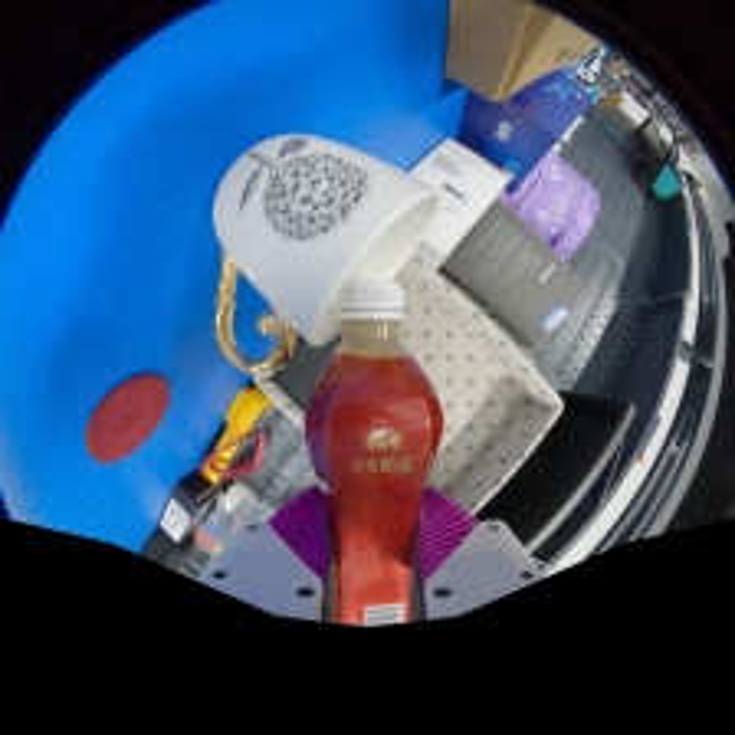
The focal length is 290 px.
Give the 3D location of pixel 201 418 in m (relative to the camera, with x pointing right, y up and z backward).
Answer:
(-0.191, -0.060, -0.283)

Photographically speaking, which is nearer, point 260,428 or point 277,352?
point 277,352

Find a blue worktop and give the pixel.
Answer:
[132, 198]

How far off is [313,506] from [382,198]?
119mm

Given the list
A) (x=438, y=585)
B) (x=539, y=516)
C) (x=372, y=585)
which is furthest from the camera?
(x=539, y=516)

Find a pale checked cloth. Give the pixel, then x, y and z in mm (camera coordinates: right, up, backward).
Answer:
[477,378], at (162, -20, -410)

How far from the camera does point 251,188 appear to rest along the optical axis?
0.294 feet

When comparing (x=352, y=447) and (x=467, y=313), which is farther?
(x=467, y=313)

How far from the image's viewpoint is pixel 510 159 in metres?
0.24

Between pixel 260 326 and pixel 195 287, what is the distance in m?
0.06

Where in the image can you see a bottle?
[375,461]

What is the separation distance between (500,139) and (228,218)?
317mm

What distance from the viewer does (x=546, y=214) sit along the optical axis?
340mm

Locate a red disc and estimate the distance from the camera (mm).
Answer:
[129,415], 141 mm

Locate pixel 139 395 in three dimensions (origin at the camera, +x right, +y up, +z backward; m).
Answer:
(-0.153, -0.020, -0.143)

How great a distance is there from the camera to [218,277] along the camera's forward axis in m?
0.16

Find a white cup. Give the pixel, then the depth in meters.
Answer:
(313, 205), 0.084 meters

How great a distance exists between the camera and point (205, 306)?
0.538ft

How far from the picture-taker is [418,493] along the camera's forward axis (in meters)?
0.10

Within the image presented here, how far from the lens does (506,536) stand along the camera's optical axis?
3.18 inches

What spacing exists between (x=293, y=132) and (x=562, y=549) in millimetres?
739

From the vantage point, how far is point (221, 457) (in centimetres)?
34.5
